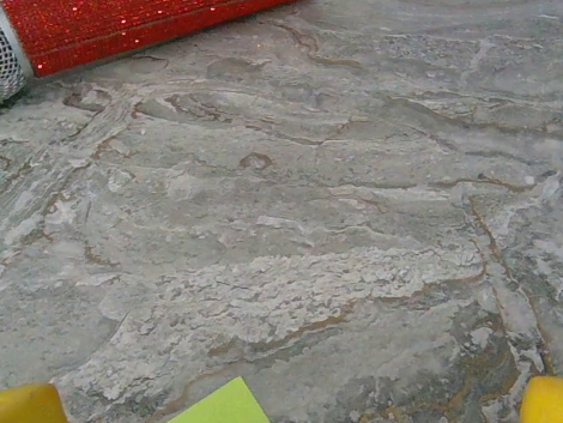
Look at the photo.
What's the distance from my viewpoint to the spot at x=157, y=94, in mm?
256 mm.
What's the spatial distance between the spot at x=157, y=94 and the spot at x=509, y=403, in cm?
21.8 cm.
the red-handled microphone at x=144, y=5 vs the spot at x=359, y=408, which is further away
The red-handled microphone at x=144, y=5.
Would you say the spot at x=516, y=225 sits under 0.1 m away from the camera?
No.
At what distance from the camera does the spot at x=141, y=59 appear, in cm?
27.7 cm.
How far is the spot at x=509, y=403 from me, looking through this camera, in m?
0.146 m.
